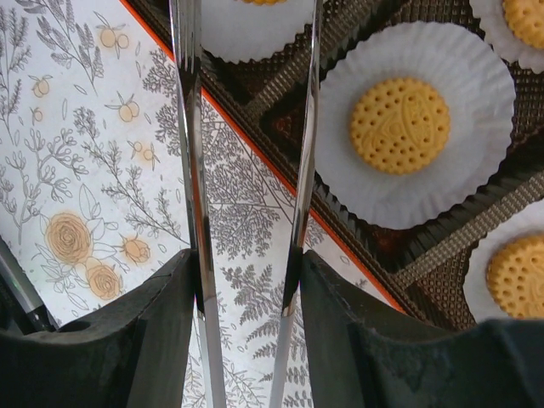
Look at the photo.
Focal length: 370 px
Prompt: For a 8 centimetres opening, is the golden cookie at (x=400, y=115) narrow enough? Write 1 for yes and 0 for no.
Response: 1

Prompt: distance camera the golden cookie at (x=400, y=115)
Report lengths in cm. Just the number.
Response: 18.1

